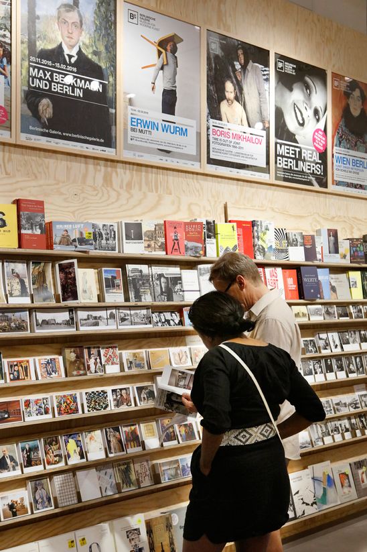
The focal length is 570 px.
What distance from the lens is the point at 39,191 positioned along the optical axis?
350cm

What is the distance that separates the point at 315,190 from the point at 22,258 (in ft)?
9.07

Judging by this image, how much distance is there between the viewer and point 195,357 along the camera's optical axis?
155 inches

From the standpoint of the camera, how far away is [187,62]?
13.8ft

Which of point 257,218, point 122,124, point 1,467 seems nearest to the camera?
point 1,467

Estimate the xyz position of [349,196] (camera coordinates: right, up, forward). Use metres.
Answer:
(1.54, 0.74, 5.30)

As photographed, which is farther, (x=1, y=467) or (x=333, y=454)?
(x=333, y=454)

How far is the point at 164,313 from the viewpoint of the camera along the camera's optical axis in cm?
382

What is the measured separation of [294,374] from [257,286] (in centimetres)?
83

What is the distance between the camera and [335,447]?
4.89m

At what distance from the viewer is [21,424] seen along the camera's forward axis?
313cm

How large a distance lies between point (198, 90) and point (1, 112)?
5.08ft

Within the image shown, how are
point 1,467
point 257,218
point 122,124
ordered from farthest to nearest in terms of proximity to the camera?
point 257,218 → point 122,124 → point 1,467

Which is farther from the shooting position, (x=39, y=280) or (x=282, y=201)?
(x=282, y=201)

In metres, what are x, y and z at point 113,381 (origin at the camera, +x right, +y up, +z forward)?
(-0.45, -0.67, 3.66)

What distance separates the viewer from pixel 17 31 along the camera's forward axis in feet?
11.2

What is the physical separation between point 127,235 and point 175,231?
1.24 feet

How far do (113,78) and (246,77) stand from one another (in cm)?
123

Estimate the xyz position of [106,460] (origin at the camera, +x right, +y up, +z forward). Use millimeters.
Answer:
(-462, -1099, 3408)

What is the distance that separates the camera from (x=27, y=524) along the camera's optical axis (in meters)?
3.26

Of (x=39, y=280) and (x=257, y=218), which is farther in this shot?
(x=257, y=218)

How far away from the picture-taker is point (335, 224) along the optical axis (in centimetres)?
516

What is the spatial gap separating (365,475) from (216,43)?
3.78m
